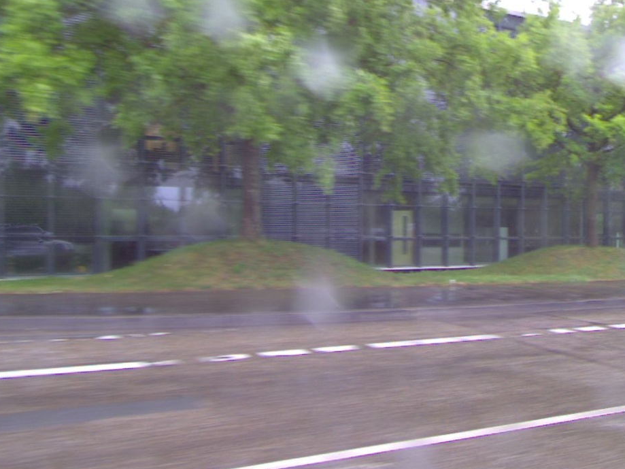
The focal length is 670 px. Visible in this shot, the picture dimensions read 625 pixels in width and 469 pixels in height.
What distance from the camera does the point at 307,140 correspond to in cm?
1294

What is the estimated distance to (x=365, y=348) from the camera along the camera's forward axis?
25.7ft

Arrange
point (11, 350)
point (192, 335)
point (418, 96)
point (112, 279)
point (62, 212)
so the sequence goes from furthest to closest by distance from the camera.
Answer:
point (62, 212), point (418, 96), point (112, 279), point (192, 335), point (11, 350)

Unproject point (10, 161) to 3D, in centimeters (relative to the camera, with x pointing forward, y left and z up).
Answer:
(2054, 876, 205)

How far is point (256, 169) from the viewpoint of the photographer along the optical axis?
15668 millimetres

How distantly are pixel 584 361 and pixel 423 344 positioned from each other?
1875 mm

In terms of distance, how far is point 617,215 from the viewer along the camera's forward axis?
3105cm

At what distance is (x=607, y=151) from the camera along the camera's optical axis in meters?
17.6

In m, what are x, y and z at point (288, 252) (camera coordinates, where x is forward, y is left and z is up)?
(15.00, 0.49, -0.37)

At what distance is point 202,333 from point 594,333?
17.0 feet

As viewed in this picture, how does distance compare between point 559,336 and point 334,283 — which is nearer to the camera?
point 559,336

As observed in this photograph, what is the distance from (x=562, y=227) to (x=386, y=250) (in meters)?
9.19

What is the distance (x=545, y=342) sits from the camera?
328 inches

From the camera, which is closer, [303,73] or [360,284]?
[303,73]

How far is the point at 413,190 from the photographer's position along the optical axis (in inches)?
1034

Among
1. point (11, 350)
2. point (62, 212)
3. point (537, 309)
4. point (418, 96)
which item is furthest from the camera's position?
point (62, 212)

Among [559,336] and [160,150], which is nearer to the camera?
[559,336]

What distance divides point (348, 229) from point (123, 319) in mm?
15791

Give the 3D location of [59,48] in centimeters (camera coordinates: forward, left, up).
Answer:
(1085, 391, 278)

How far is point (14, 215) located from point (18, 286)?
842 centimetres

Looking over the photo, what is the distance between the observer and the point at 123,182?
71.9 feet

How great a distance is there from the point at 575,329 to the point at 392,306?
290 centimetres

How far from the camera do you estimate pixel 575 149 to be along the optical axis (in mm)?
18359
